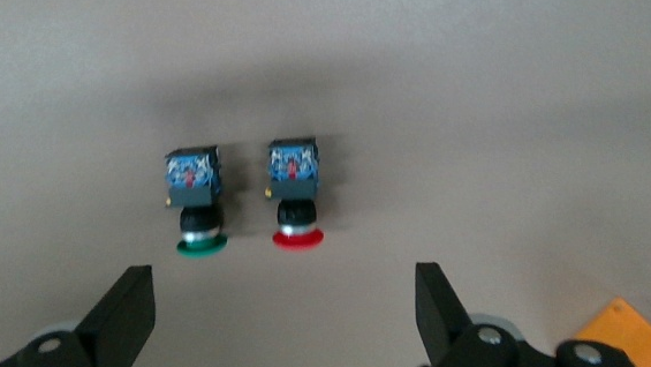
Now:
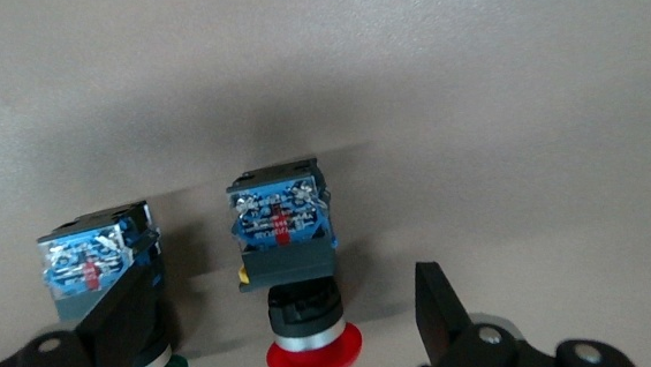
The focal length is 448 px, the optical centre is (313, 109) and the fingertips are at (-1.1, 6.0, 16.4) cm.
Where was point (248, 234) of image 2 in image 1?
[274, 171]
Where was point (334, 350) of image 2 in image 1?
[307, 237]
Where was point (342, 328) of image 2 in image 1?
[314, 228]
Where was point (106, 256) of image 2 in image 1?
[199, 170]
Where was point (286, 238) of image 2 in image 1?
[294, 176]
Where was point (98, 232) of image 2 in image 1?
[196, 157]
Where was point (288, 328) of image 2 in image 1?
[287, 221]
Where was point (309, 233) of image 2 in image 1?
[306, 175]
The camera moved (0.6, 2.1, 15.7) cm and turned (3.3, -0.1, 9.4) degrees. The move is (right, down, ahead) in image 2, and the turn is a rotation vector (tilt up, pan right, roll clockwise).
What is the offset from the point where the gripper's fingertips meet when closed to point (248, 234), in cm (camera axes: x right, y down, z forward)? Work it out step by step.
Match in image 1: (274, 171)
Lens distortion: small
Without the rotation = (274, 171) rotated by (-3.3, 0.1, -9.4) degrees = (287, 203)
Shift in x = 287 - 248 = 39 px
Pixels from centre = 287 - 313 = -26 px
Depth = (focal length × move right - pixels from centre × move ahead) / shift = (448 × 0.6 - (-26) × 15.7) / 39 = (268.8 - (-408.2)) / 39 = 677 / 39 = 17.4 cm
Right of the camera = (x - centre x) × depth / focal length = (248 - 313) × 17.4 / 448 = -2.5 cm
Down from the camera = (y - centre y) × depth / focal length = (234 - 109) × 17.4 / 448 = 4.9 cm
From the fingertips = (right, down, depth) - fingertips = (-2.5, 4.9, 17.4) - (-1.1, 6.0, 16.4) = (-1.4, -1.1, 1.0) cm
Would the fingertips close on that exact spot? maybe
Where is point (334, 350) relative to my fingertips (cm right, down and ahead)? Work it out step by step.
Match in image 1: (307, 237)
Lens distortion: small
Without the rotation = (307, 237) rotated by (-3.3, 0.1, -9.4) degrees = (331, 264)
Shift in y = 264 - 350 = -86 px
Pixels from centre = 264 - 109 = 155 px
Depth = (focal length × move down - pixels from centre × move ahead) / shift = (448 × 2.1 - 155 × 15.7) / (-86) = (940.8 - 2433.5) / (-86) = -1492.7 / (-86) = 17.4 cm
Right of the camera = (x - centre x) × depth / focal length = (334 - 313) × 17.4 / 448 = 0.8 cm
Down from the camera = (y - centre y) × depth / focal length = (350 - 109) × 17.4 / 448 = 9.4 cm
From the fingertips = (right, down, depth) - fingertips = (0.8, 9.4, 17.4) - (-1.1, 6.0, 16.4) = (1.9, 3.4, 1.0) cm
Would the fingertips close on that exact spot? no
